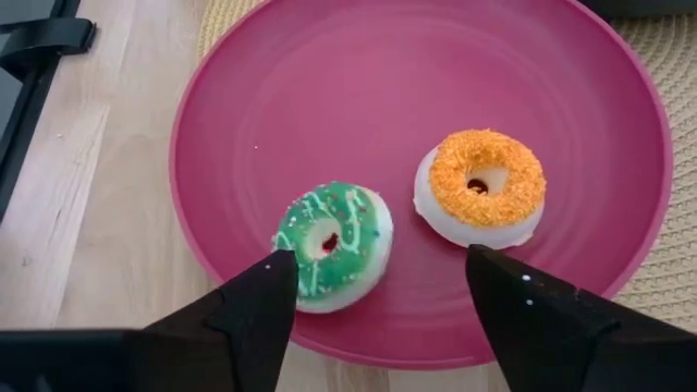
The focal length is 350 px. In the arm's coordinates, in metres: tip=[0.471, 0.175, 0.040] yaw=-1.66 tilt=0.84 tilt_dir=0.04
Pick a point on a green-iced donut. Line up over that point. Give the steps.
Green-iced donut: at (331, 245)
Where the gripper would land: (385, 266)
Offset right in the image ≈ -0.020 m
Offset up in the image ≈ 0.009 m
Image right, in the arm's axes = (cos(yaw), sin(yaw)) = (cos(-1.66), sin(-1.66)) = (-0.089, -0.996)
Image up, in the arm's axes = (-sin(yaw), cos(yaw)) = (0.996, -0.089)
Move = offset right * image right + offset up * image up = -0.020 * (-0.089, -0.996) + 0.009 * (0.996, -0.089) = (0.011, 0.019) m
Target = tip + move = (0.471, 0.175) + (0.011, 0.019) = (0.482, 0.194) m
Distance to move = sqrt(0.011^2 + 0.019^2) = 0.022 m
Already lined up (within 0.02 m)? 0.022 >= 0.02, so no
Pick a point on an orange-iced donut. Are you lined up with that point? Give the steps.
Orange-iced donut: at (482, 187)
Where the gripper would land: (385, 266)
Offset right in the image ≈ 0.038 m
Offset up in the image ≈ 0.033 m
Image right, in the arm's axes = (cos(yaw), sin(yaw)) = (cos(-1.66), sin(-1.66)) = (-0.089, -0.996)
Image up, in the arm's axes = (-sin(yaw), cos(yaw)) = (0.996, -0.089)
Move = offset right * image right + offset up * image up = 0.038 * (-0.089, -0.996) + 0.033 * (0.996, -0.089) = (0.029, -0.041) m
Target = tip + move = (0.471, 0.175) + (0.029, -0.041) = (0.500, 0.134) m
Distance to move = sqrt(0.029^2 + (-0.041)^2) = 0.050 m
Lined up (within 0.02 m)? 0.050 >= 0.02, so no
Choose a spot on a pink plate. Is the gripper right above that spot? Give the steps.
Pink plate: at (326, 88)
Where the gripper would land: (385, 266)
Offset right in the image ≈ -0.028 m
Offset up in the image ≈ 0.101 m
Image right, in the arm's axes = (cos(yaw), sin(yaw)) = (cos(-1.66), sin(-1.66)) = (-0.089, -0.996)
Image up, in the arm's axes = (-sin(yaw), cos(yaw)) = (0.996, -0.089)
Move = offset right * image right + offset up * image up = -0.028 * (-0.089, -0.996) + 0.101 * (0.996, -0.089) = (0.103, 0.019) m
Target = tip + move = (0.471, 0.175) + (0.103, 0.019) = (0.574, 0.194) m
Distance to move = sqrt(0.103^2 + 0.019^2) = 0.105 m
Lined up (within 0.02 m)? 0.105 >= 0.02, so no
